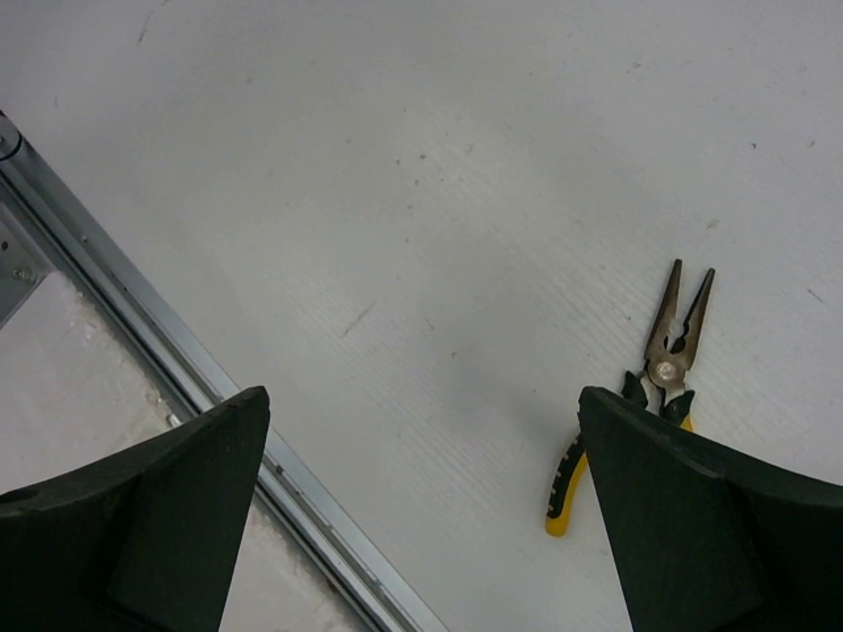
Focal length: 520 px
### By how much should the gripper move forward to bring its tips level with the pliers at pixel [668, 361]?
8 cm

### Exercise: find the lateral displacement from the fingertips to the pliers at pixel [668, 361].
right: 13 cm

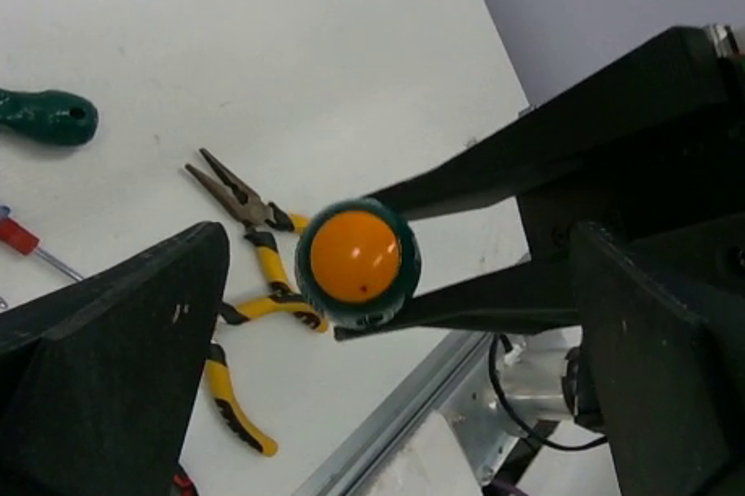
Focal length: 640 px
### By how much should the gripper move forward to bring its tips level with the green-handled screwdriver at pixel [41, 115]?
17 cm

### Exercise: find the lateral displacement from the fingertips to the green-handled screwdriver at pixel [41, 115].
left: 21 cm

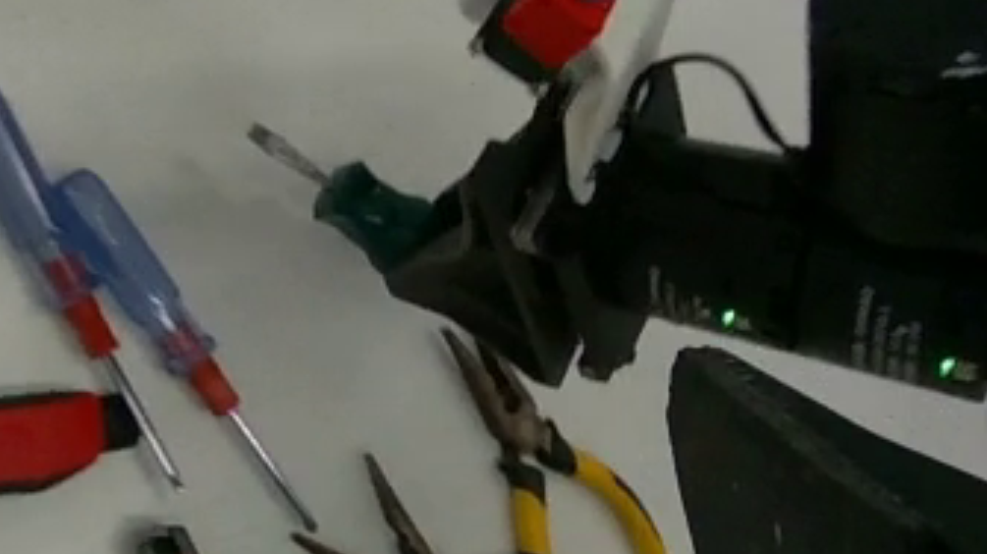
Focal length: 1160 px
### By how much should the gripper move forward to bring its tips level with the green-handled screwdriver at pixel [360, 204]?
19 cm

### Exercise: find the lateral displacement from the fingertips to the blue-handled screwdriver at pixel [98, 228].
left: 9 cm

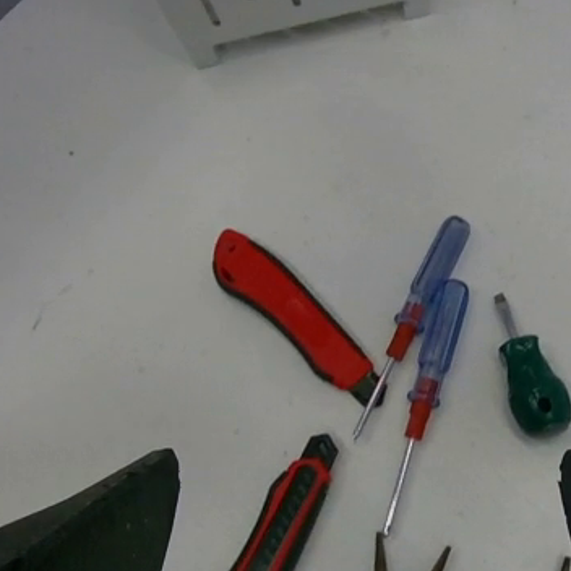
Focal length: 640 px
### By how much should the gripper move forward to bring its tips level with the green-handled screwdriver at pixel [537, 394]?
14 cm

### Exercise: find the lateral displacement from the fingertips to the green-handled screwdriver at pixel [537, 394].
right: 9 cm

